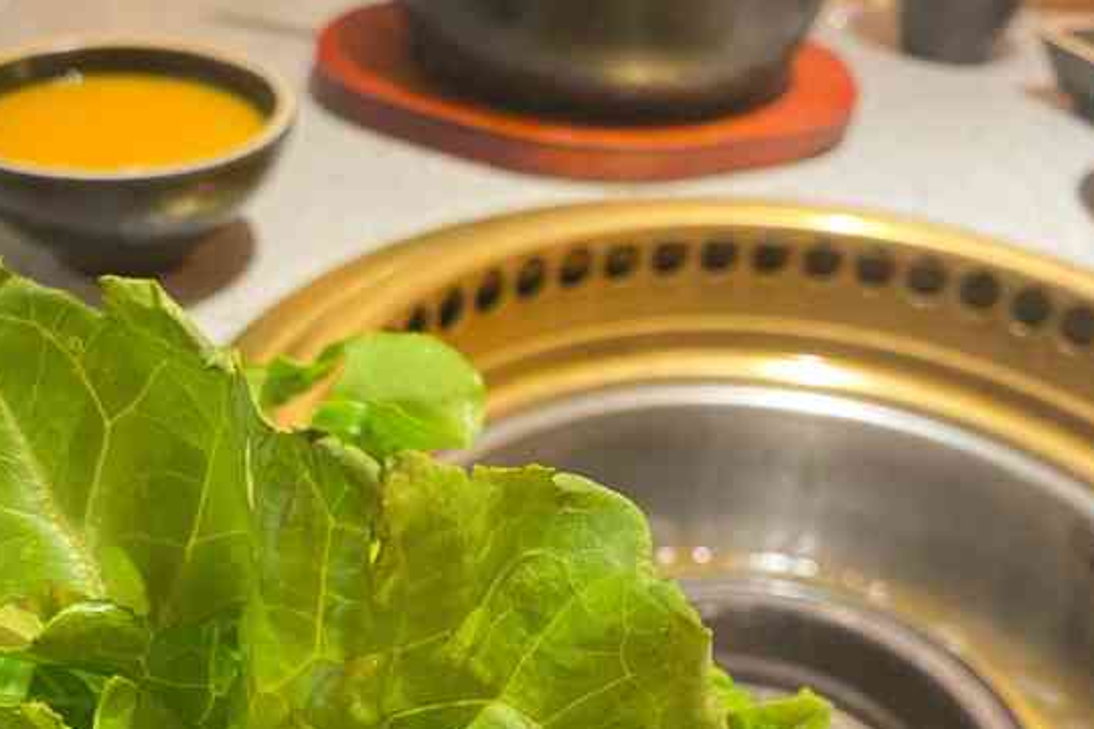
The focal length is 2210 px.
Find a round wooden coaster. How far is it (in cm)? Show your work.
Location: (552, 142)
Edges: (313, 86), (839, 138)
Span in pixels = √((839 - 313)² + (138 - 86)²) = 529 px
Real span ≈ 18.2 cm
Depth = focal length × real span / span in pixels = 2210 × 18.2 / 529 = 76.0 cm
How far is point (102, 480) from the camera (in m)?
0.410
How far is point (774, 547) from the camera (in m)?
0.766
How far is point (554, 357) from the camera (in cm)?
73.4
